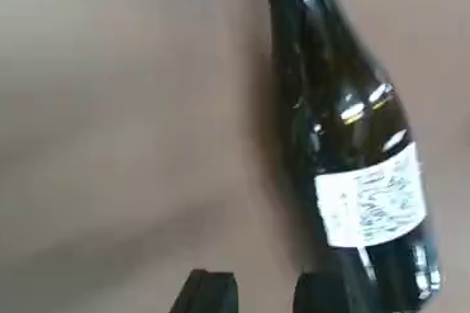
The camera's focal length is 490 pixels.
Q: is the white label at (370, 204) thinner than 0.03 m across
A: No
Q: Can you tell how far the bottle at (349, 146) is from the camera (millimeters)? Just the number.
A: 268
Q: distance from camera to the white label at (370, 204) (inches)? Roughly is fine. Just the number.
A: 11
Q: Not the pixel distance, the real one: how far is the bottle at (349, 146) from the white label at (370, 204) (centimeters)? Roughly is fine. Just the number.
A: 4
